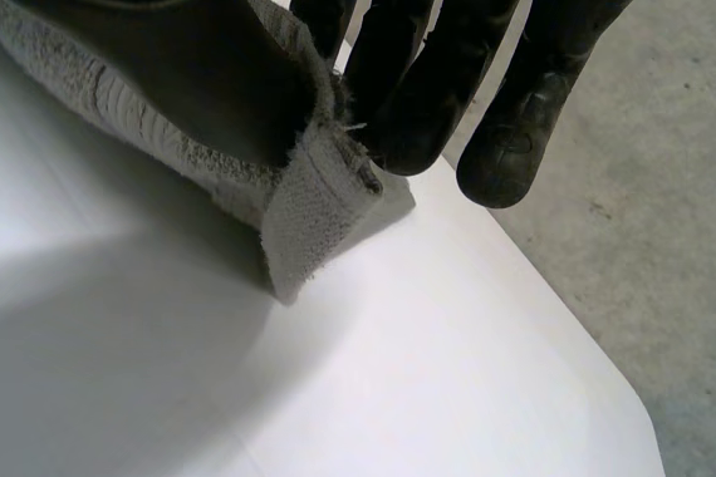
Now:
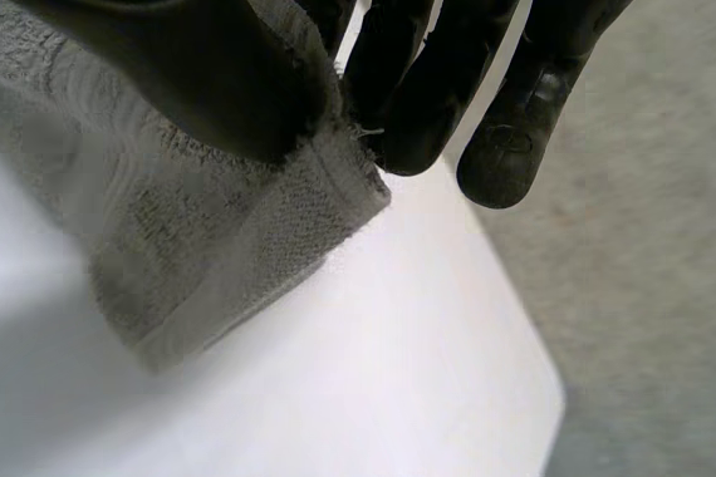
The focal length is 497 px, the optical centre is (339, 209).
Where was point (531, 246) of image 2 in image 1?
[573, 251]
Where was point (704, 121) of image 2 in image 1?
out of view
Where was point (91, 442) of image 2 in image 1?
out of view
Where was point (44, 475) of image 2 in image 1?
out of view
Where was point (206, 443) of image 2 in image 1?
out of view
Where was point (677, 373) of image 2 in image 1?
out of view
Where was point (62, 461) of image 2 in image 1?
out of view
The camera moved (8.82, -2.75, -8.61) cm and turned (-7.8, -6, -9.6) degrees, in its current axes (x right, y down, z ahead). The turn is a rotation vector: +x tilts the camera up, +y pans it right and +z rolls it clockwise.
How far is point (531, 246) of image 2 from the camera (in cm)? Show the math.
Same point in image 1: (573, 251)
Lens distortion: small
Corrected for the turn = (573, 251) rotated by (7.8, 6, 9.6) degrees = (632, 229)
Disparity in x = 632 - 531 = 101 px
Pixels from centre = 632 - 339 = 293 px
Depth = (focal length * move right - pixels from centre * move ahead) / disparity = (497 * 8.82 - 293 * (-8.61)) / 101 = (4383.54 - (-2522.73)) / 101 = 6906.27 / 101 = 68.4 cm
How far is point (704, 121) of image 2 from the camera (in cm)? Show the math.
Same point in image 1: out of view, so can't triangulate
Depth: about 55.0 cm
